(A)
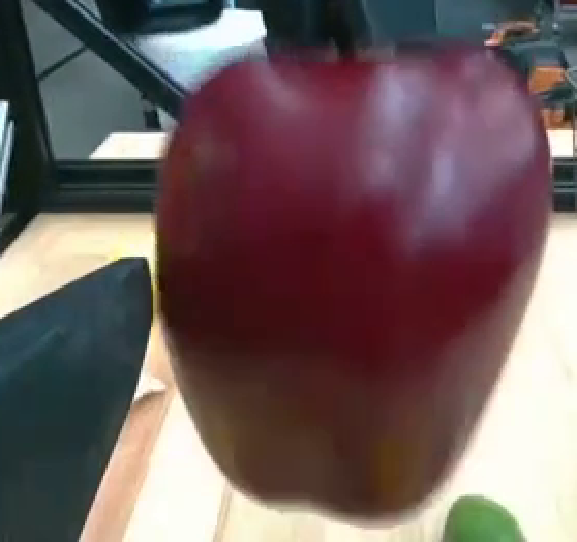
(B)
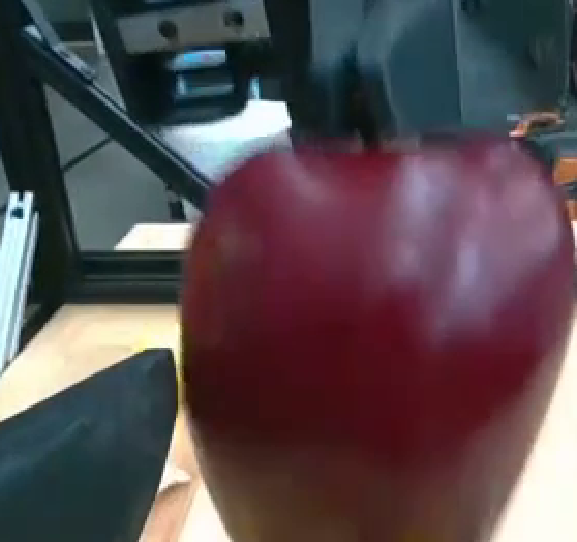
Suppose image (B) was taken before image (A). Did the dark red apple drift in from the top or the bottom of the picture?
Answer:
The bottom.
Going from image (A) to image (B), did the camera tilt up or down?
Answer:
Up.
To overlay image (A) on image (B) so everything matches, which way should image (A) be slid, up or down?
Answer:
Down.
